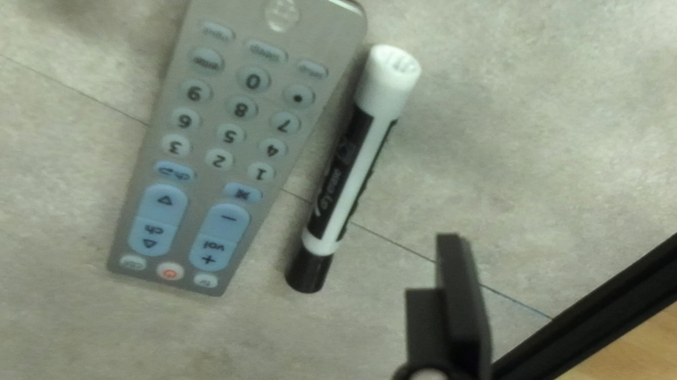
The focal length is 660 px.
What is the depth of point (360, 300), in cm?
32.7
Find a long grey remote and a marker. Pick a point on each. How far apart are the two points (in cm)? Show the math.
Long grey remote: pixel (271, 29), depth ≈ 18.9 cm
Marker: pixel (385, 88), depth ≈ 21.8 cm
Gap across the image ≈ 3.3 cm
Depth gap = 21.8 - 18.9 = 2.9 cm
Straight-line distance = √(gap across the image² + depth gap²) = √(3.3² + 2.9²) = 4.4 cm
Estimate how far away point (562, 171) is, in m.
0.276
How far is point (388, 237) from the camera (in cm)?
29.6
